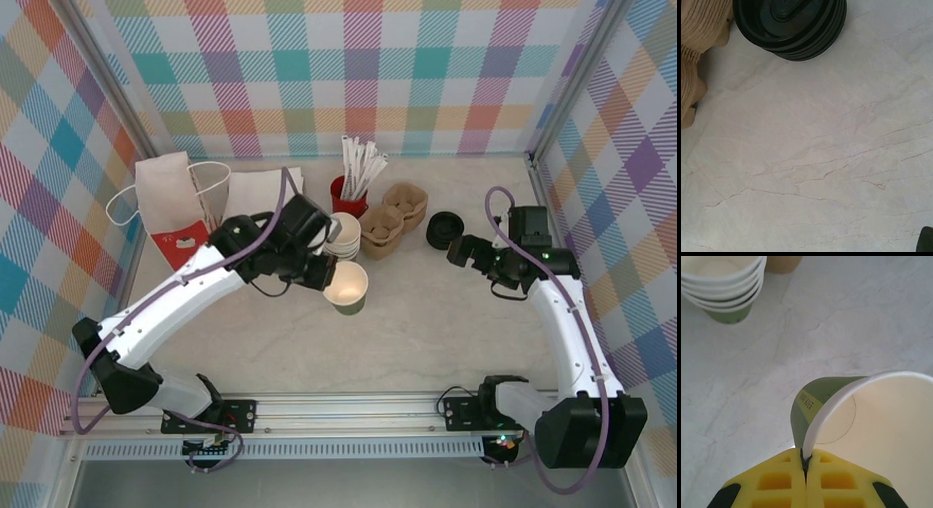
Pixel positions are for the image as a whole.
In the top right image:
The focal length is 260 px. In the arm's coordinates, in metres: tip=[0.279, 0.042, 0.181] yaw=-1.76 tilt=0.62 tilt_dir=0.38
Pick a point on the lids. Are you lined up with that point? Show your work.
Lids: pixel (791, 17)
Spot straight below the gripper: (852, 189)
Offset right in the picture ≈ -0.039 m
Offset up in the picture ≈ 0.152 m
Picture right, in the arm's axes = (cos(yaw), sin(yaw)) = (cos(-1.76), sin(-1.76)) = (-0.188, -0.982)
Picture up, in the arm's axes = (-sin(yaw), cos(yaw)) = (0.982, -0.188)
Move = offset right × picture right + offset up × picture up = -0.039 × (-0.188, -0.982) + 0.152 × (0.982, -0.188) = (0.157, 0.010) m
Target = tip + move = (0.279, 0.042) + (0.157, 0.010) = (0.436, 0.052) m
Length of the move = √(0.157² + 0.010²) = 0.157 m
Lined up (within 0.02 m)? 0.157 ≥ 0.02, so no
